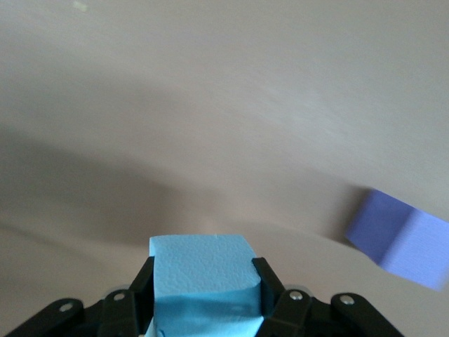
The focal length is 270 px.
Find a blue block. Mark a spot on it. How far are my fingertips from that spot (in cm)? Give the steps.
Where the fingertips would meet: pixel (208, 268), depth ~ 16.4 cm
Blue block: pixel (206, 276), depth ~ 13.6 cm
Forward = object depth - fingertip depth = 13.6 - 16.4 = -2.8 cm
Right of the fingertips ~ 0.1 cm
Down from the fingertips ~ -0.6 cm
Total distance = sqrt(forward**2 + right**2 + down**2) = sqrt((-2.8)**2 + 0.1**2 + (-0.6)**2) = 2.9 cm
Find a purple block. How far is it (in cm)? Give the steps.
Pixel: (404, 239)
Edges: (389, 272), (417, 209)
Size in the image = sqrt((417 - 389)**2 + (272 - 209)**2) = 69 px
True size ~ 5.8 cm
Depth = focal length * true size / size in the image = 270 * 5.8 / 69 = 22.7 cm
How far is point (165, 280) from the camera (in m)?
0.13
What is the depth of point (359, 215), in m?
0.28
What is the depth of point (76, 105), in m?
0.22
